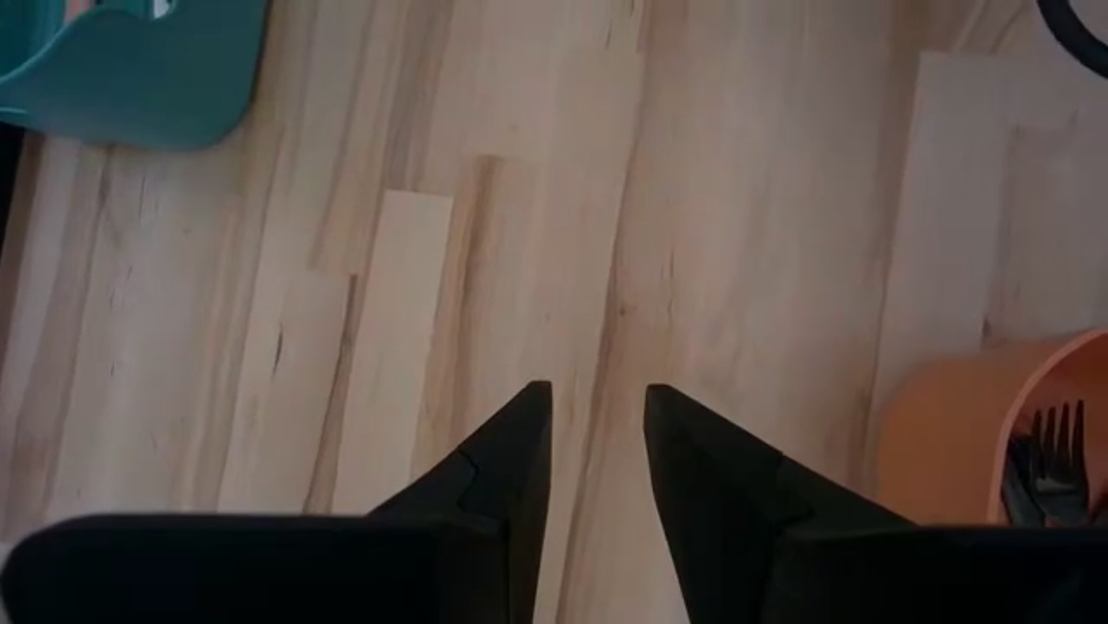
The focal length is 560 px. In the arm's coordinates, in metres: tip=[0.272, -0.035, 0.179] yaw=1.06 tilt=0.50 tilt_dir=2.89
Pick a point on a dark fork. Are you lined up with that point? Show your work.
Dark fork: at (1060, 477)
Where the gripper would land: (628, 400)
Gap right in the image ≈ 0.195 m
Gap up in the image ≈ -0.034 m
Image right, in the arm's axes = (cos(yaw), sin(yaw)) = (cos(1.06), sin(1.06)) = (0.489, 0.872)
Image up, in the arm's axes = (-sin(yaw), cos(yaw)) = (-0.872, 0.489)
Move = gap right × image right + gap up × image up = 0.195 × (0.489, 0.872) + (-0.034) × (-0.872, 0.489) = (0.125, 0.153) m
New position = tip + move = (0.272, -0.035) + (0.125, 0.153) = (0.397, 0.118) m
Length of the move = √(0.125² + 0.153²) = 0.198 m
Lined up (within 0.02 m)? 0.198 ≥ 0.02, so no
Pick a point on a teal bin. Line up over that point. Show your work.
Teal bin: at (132, 77)
Where the gripper would land: (628, 400)
Gap right in the image ≈ -0.219 m
Gap up in the image ≈ 0.145 m
Image right, in the arm's axes = (cos(yaw), sin(yaw)) = (cos(1.06), sin(1.06)) = (0.489, 0.872)
Image up, in the arm's axes = (-sin(yaw), cos(yaw)) = (-0.872, 0.489)
Move = gap right × image right + gap up × image up = -0.219 × (0.489, 0.872) + 0.145 × (-0.872, 0.489) = (-0.234, -0.120) m
New position = tip + move = (0.272, -0.035) + (-0.234, -0.120) = (0.038, -0.155) m
Length of the move = √((-0.234)² + (-0.120)²) = 0.263 m
Lined up to begin with (within 0.02 m)? 0.263 ≥ 0.02, so no
